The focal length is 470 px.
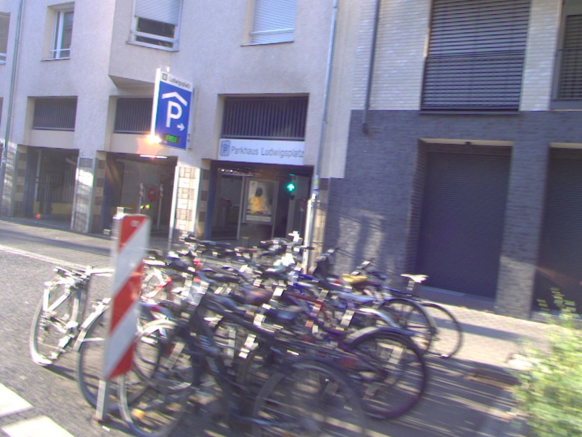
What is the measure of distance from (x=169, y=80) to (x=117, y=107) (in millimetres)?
3449

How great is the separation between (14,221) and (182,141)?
7.62 meters

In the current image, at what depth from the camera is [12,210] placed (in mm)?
16095

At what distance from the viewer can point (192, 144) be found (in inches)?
460

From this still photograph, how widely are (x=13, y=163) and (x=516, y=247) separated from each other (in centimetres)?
1546

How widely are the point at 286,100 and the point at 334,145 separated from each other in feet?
9.96

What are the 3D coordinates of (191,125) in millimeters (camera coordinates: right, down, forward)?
(-2386, -2171, 11608)

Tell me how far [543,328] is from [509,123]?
3300 millimetres

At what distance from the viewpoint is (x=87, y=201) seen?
13.9m

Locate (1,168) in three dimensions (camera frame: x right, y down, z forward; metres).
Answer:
(-11.13, -1.87, 19.31)

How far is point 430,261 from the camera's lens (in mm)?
8986

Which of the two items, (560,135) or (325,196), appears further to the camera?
(325,196)

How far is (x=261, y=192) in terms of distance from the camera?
1449 centimetres

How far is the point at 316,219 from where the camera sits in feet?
31.7

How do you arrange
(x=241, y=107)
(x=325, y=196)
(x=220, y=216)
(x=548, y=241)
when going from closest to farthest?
(x=548, y=241)
(x=325, y=196)
(x=241, y=107)
(x=220, y=216)

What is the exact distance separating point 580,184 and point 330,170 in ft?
15.2

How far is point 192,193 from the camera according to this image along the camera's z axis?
11681 millimetres

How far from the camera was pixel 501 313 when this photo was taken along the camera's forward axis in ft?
25.1

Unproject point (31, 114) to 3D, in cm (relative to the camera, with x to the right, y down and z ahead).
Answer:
(-826, -321, 1592)

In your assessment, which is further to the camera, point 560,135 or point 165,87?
point 165,87

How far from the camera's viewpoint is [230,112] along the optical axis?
13.1 m

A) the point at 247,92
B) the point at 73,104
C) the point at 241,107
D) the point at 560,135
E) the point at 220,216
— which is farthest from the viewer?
the point at 220,216

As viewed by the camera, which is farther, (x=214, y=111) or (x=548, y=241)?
(x=214, y=111)
